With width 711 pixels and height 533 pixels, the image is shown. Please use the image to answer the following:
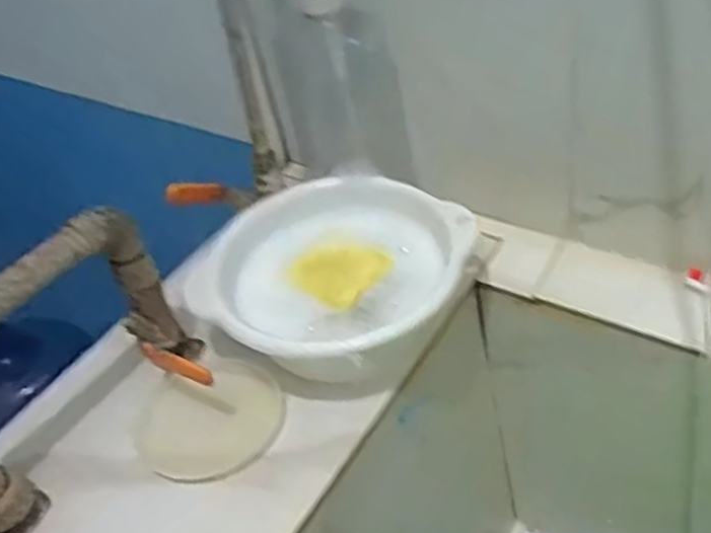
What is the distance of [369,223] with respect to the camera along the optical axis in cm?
70.9

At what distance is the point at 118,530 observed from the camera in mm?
581

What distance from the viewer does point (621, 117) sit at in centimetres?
59.5

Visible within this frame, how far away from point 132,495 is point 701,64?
1.746 ft

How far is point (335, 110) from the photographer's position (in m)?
0.80

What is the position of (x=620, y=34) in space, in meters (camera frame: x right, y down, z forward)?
(0.202, -0.177, 0.562)

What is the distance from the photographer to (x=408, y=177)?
2.539 ft

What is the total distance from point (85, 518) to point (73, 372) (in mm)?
152

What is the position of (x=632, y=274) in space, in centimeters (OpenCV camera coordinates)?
(25.5, 0.7, 66.9)

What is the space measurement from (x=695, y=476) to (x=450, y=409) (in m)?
0.25

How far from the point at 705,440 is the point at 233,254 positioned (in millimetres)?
442

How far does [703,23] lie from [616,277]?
0.24 metres

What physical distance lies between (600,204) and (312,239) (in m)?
0.26

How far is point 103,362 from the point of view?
0.71 metres

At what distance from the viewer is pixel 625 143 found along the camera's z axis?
0.61m

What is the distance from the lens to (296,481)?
1.909 ft

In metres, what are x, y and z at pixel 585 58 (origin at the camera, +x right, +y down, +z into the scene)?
(0.183, -0.166, 0.589)

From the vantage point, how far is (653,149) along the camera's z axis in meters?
0.60
